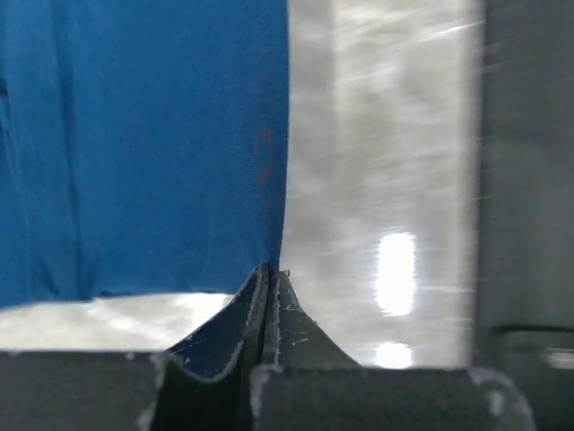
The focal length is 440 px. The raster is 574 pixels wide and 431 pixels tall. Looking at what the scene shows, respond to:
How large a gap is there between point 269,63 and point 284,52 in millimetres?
11

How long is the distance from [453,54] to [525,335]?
0.17 m

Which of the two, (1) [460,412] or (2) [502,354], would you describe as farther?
(2) [502,354]

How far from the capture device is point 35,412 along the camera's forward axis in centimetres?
3.1

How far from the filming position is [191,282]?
0.858 feet

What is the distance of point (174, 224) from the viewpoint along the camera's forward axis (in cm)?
25.8

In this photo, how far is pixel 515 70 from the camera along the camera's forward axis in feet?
0.83

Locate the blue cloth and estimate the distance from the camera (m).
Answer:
(111, 125), 0.254 m

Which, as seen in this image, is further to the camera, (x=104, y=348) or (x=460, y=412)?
(x=104, y=348)

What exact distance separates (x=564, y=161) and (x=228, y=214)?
0.19 m

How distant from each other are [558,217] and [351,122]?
0.428 feet

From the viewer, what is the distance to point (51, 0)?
9.74 inches

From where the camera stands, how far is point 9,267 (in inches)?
10.22

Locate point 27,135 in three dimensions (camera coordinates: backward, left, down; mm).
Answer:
(-251, 147, -45)

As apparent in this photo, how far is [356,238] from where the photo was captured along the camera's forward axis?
0.852 feet

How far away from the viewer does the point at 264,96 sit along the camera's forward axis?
259mm

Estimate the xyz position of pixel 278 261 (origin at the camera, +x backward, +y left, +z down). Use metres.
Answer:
(-0.261, 0.005, 0.027)

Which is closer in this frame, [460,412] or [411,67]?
[460,412]
